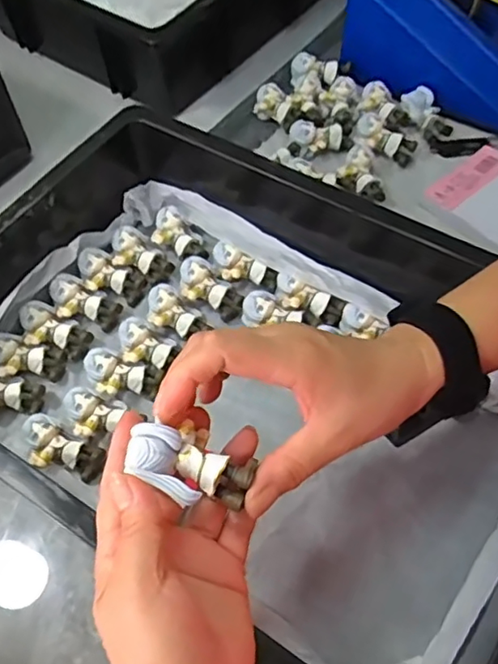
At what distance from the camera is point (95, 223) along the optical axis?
519 mm

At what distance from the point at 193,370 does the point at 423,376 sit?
0.12m

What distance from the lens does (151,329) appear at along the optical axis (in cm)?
46.4

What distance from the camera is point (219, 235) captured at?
20.52 inches

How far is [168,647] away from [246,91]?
1.955 feet

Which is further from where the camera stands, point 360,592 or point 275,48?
point 275,48

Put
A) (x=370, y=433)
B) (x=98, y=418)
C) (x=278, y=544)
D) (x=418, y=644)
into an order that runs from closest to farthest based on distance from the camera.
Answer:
(x=370, y=433), (x=418, y=644), (x=278, y=544), (x=98, y=418)

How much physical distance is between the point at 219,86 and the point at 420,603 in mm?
553

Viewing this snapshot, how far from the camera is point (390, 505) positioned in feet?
1.25

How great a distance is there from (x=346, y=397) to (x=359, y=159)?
0.34 m

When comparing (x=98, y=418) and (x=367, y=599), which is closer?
(x=367, y=599)

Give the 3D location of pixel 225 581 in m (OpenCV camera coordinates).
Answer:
(-0.011, 0.120, 0.255)

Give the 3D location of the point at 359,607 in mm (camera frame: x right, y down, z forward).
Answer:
(73, 181, 346)

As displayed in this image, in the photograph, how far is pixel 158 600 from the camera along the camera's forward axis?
0.685ft

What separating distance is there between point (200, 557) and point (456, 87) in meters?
0.50

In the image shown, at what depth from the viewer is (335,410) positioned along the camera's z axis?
271 mm

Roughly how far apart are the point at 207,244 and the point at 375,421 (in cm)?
30.5

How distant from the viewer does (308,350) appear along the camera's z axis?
0.897 feet

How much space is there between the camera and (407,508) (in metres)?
0.38

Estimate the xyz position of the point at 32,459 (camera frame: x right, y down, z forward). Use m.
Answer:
(-0.153, 0.092, 0.393)

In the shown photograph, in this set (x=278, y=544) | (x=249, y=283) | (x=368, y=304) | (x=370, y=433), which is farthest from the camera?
(x=249, y=283)

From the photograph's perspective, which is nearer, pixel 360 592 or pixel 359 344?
pixel 359 344

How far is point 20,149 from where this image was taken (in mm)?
611
